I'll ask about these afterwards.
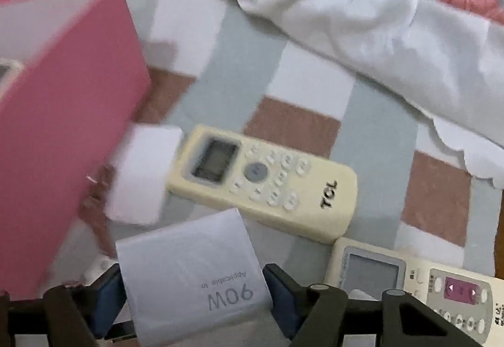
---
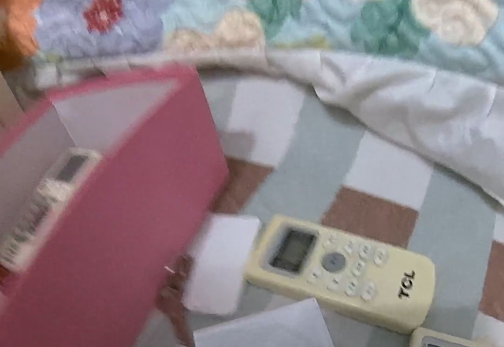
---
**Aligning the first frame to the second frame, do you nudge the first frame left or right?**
right

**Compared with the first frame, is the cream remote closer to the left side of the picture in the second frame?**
no

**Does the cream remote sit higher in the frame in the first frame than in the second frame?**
yes

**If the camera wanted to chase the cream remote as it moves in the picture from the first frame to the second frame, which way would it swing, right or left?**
right

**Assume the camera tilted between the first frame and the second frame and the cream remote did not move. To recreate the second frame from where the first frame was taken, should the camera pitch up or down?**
up

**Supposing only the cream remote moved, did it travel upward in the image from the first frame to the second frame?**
no

